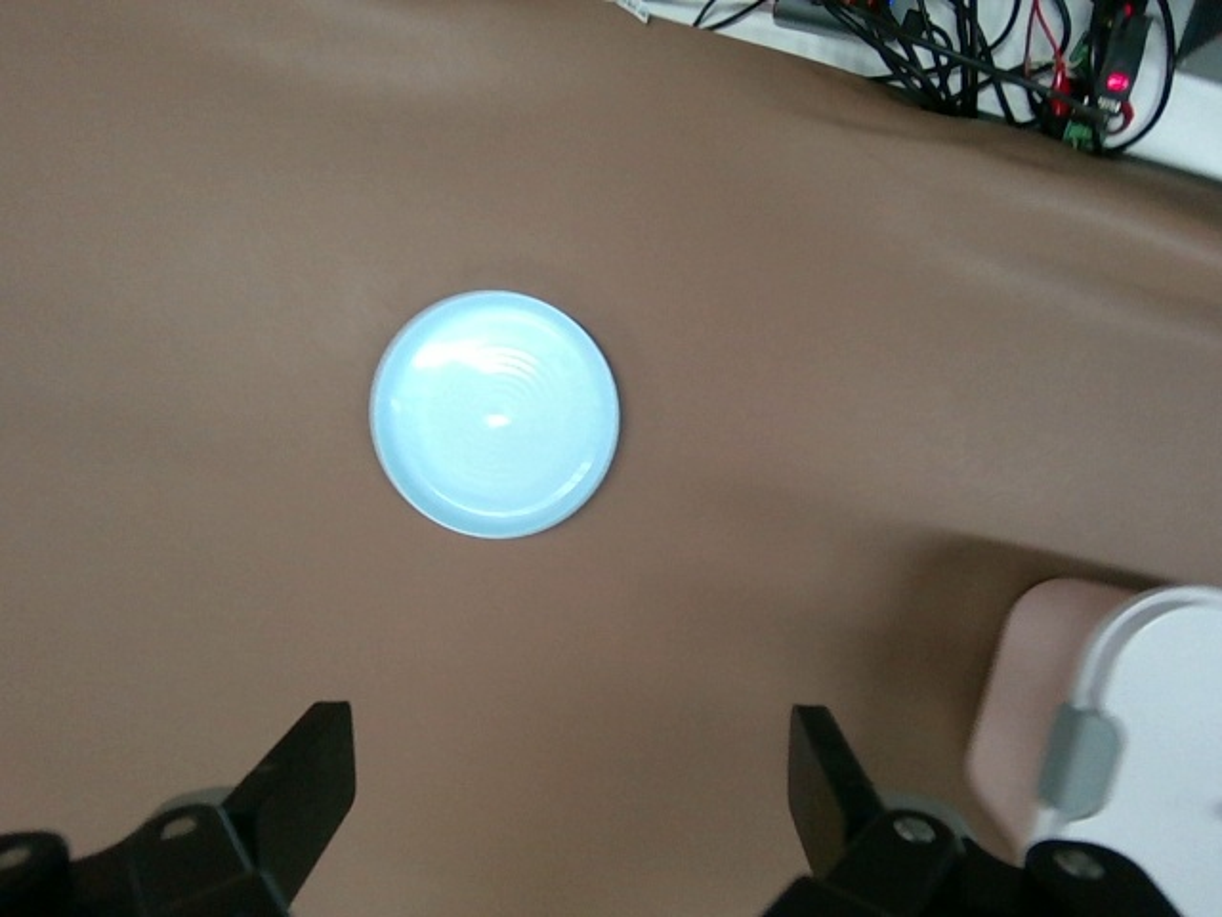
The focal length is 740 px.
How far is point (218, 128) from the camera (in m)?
0.56
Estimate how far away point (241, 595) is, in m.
0.59
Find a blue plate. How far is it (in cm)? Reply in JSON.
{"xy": [493, 402], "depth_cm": 57.4}
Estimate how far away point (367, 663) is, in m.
0.59
